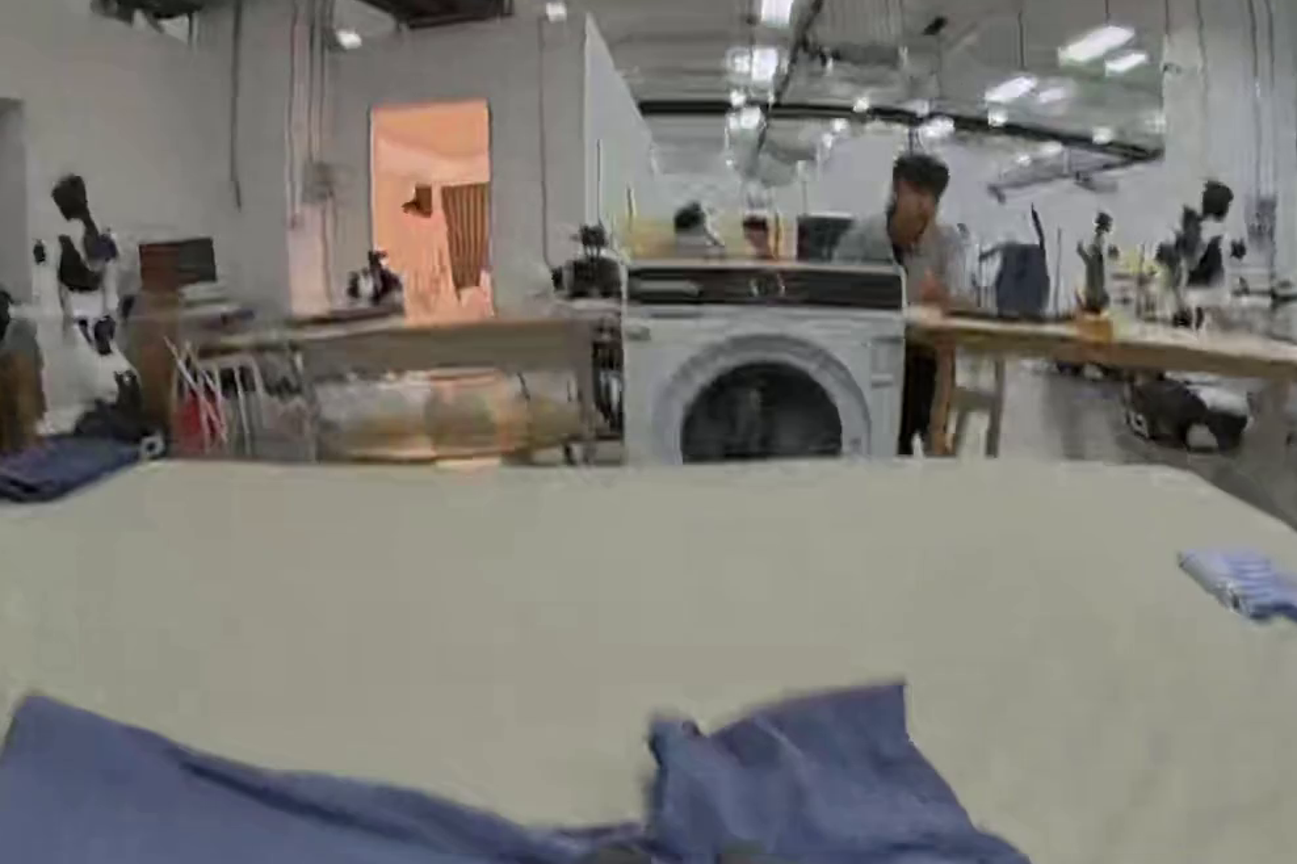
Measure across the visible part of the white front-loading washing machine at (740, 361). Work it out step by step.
True size ≈ 57.8 cm
Endpoints: (624, 361), (902, 361)
Size in the image = 902 - 624 = 278 px
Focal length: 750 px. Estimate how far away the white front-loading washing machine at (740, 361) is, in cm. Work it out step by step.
Depth = focal length × true size / size in the image = 750 × 57.8 / 278 = 155.9 cm
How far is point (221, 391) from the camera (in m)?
4.007
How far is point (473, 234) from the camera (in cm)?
604.9
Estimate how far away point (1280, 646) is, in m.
0.510
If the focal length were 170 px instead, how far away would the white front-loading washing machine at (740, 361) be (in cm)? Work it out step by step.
Depth = focal length × true size / size in the image = 170 × 57.8 / 278 = 35.3 cm
